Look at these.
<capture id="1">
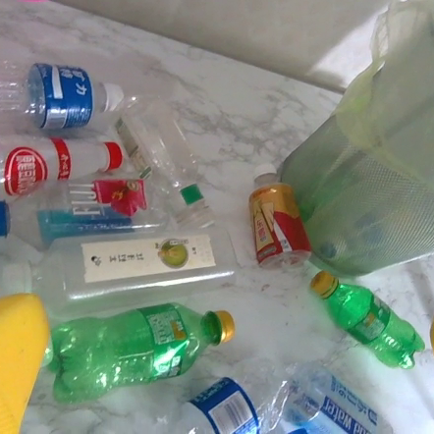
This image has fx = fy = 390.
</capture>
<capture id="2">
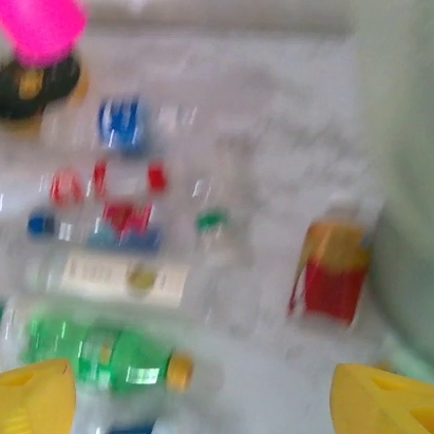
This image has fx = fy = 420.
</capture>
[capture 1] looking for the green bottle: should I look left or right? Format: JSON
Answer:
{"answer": "right"}
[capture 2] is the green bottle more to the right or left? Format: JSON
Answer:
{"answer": "left"}
